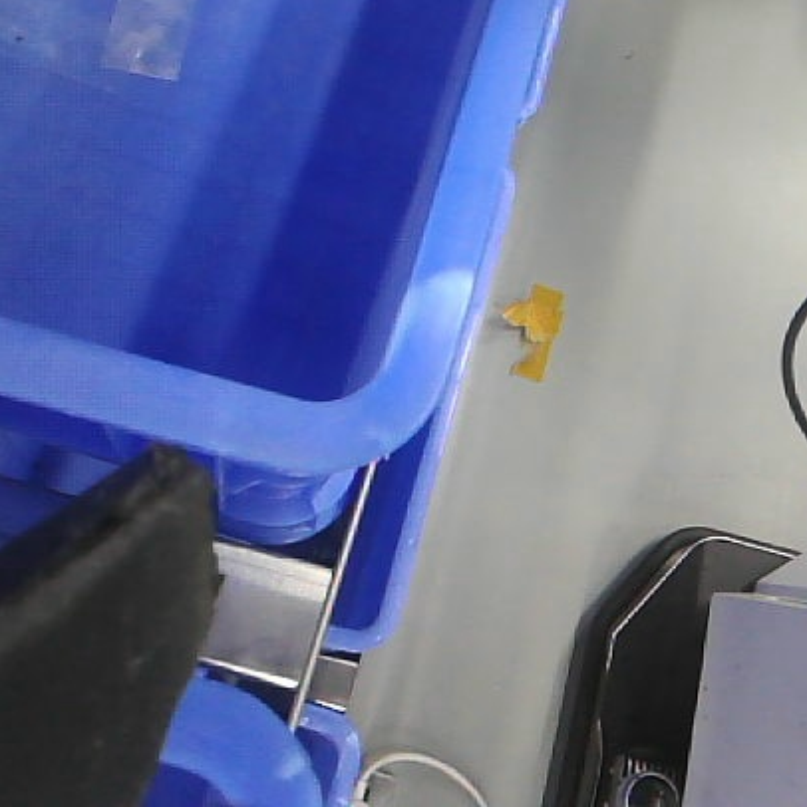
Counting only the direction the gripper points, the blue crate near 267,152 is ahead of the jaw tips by 30.2 centimeters.
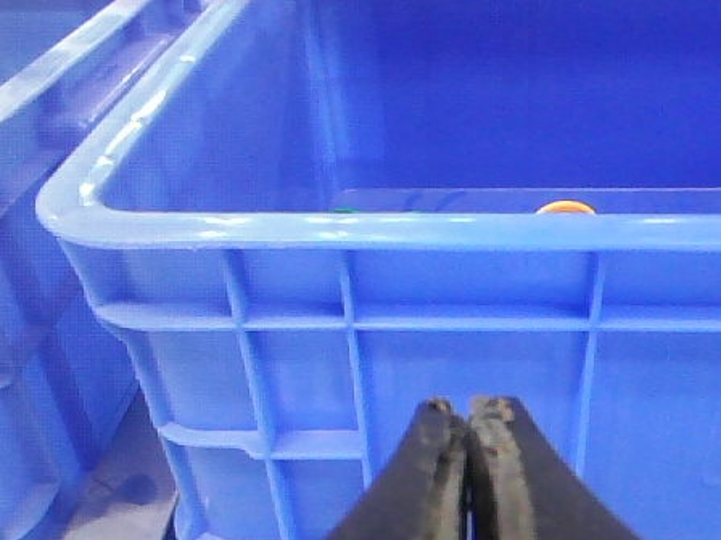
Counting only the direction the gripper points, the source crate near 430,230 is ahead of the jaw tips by 8.7 centimeters.
